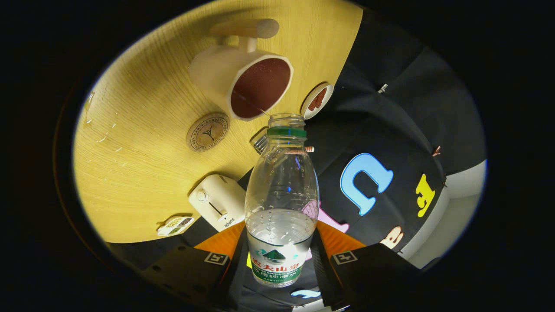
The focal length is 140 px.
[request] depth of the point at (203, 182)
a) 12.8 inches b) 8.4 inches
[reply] a
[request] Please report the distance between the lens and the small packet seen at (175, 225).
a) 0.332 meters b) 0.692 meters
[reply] a
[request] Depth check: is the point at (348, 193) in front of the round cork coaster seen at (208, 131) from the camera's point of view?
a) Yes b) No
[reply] b
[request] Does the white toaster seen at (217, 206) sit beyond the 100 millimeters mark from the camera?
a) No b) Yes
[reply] b
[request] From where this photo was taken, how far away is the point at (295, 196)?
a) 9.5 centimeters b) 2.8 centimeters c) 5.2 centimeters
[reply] a
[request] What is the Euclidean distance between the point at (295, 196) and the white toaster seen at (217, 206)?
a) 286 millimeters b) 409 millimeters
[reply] a
